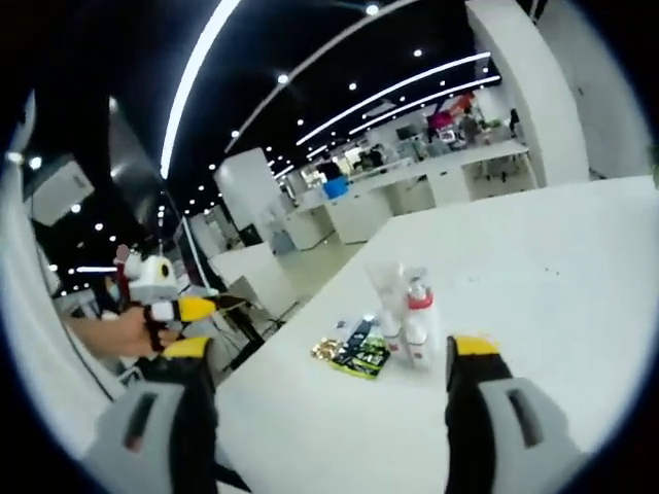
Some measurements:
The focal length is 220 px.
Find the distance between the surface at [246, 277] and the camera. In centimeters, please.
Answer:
That's 190.0cm.
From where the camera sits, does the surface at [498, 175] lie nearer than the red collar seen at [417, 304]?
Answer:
No
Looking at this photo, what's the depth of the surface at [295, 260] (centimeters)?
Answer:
About 366.7cm from the camera.
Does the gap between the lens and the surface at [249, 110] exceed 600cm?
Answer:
No
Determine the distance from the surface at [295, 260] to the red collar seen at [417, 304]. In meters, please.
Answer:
I get 3.472m.
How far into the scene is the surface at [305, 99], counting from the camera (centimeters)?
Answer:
The camera is 349.0cm from the surface at [305, 99].
